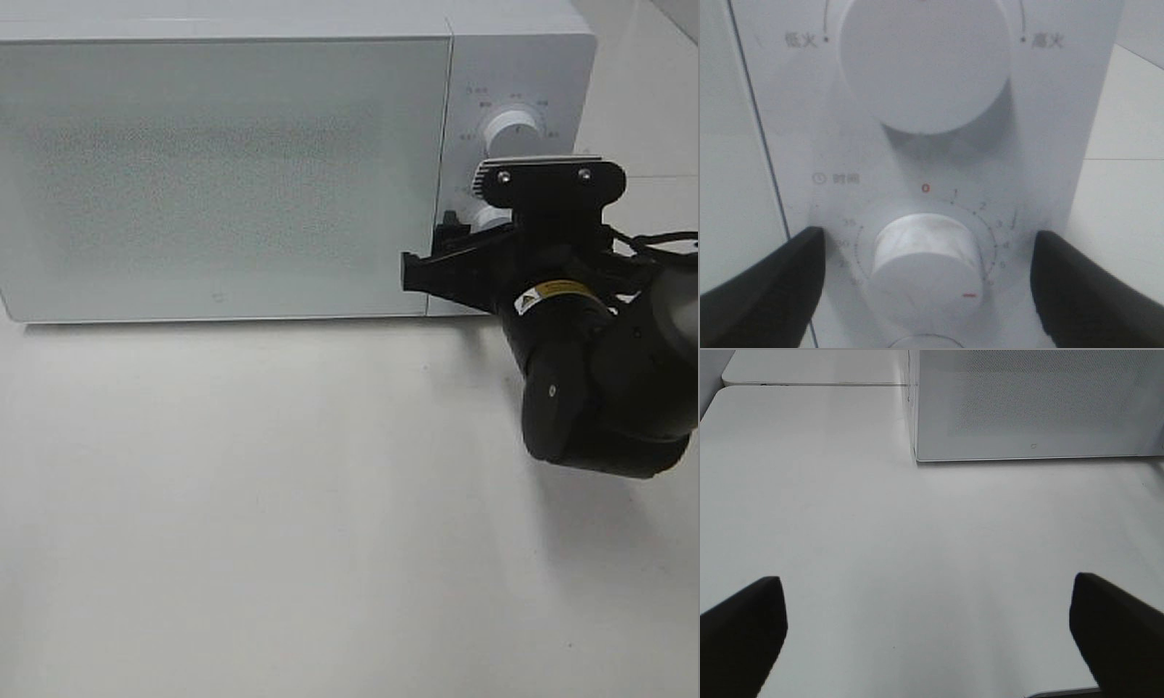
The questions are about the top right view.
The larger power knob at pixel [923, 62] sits 3 inches from the gripper's fingertips.
